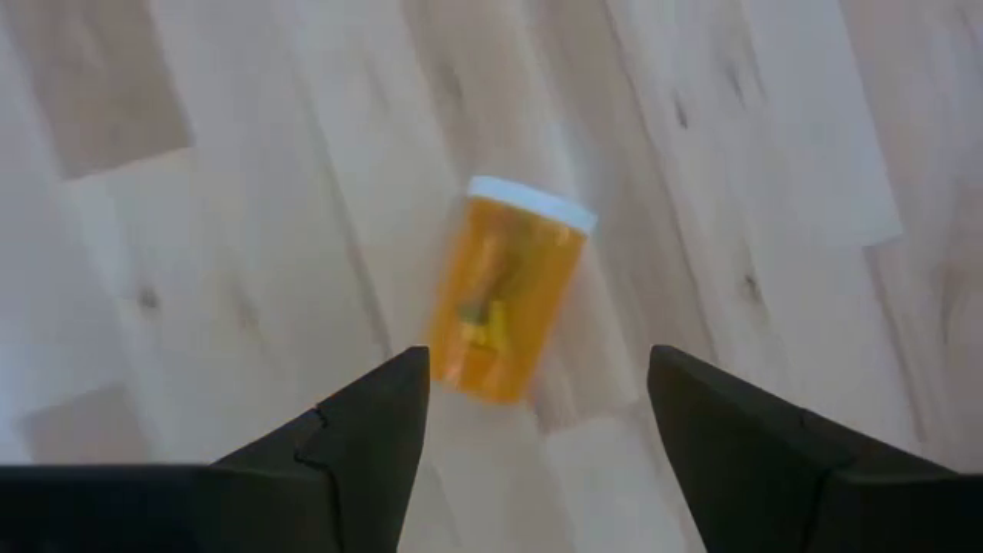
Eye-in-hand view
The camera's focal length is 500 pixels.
The straight-line distance between the gripper tips and the white cap is 10 centimetres.
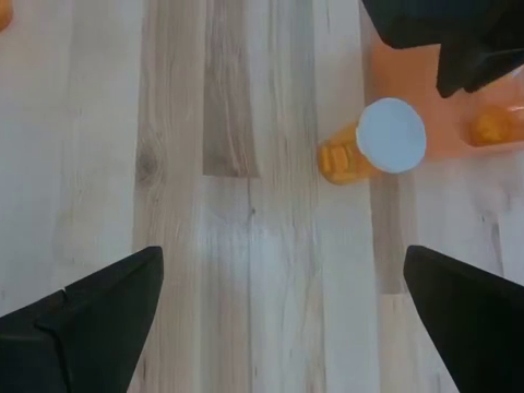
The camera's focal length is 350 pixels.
The straight-line distance between the gripper tips and the white cap located at column 392, row 135 is 14 centimetres.
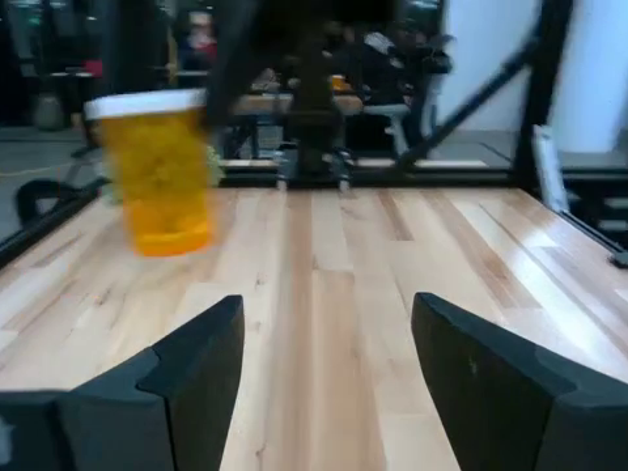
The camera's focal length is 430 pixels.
The straight-line distance between the gripper tips and the white cap is 11 centimetres.
